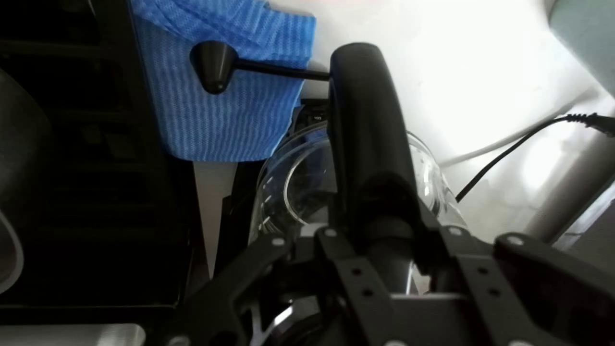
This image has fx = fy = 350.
**Question:** Roughly how far is the spot at (379, 289) from the spot at (130, 102) in the actual scene (inches)? Tell me briefly.
**Answer:** Close to 9.5 inches.

**Question:** What's the 3D distance the spot at (98, 236) to the spot at (406, 304) (inches)? Tell me briefly.
**Answer:** Estimated: 13.8 inches.

**Question:** The spot at (379, 289) is it farther from camera than the spot at (560, 46)? Write 1 for yes and 0 for no.
**Answer:** 0

